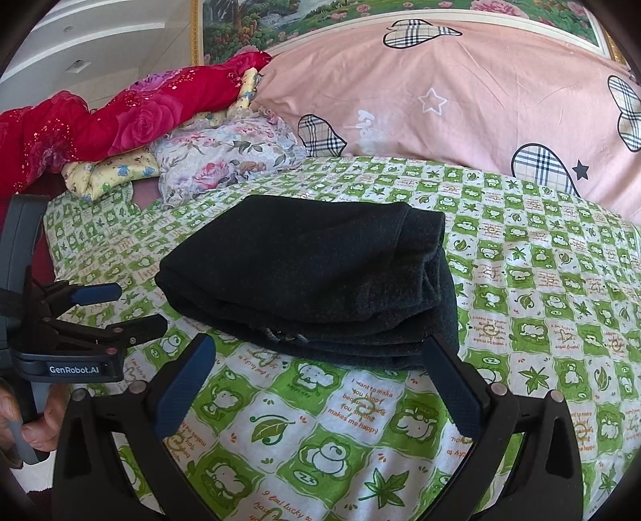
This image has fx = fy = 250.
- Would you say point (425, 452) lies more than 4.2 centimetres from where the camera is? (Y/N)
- Y
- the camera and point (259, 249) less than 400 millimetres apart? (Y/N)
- Y
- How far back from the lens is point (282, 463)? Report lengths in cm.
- Roughly 10.5 centimetres from the viewpoint.
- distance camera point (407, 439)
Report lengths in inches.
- Its depth is about 4.5 inches.
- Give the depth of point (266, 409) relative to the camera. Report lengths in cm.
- 13.7 centimetres.
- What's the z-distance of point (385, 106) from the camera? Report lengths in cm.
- Approximately 45.1 centimetres.
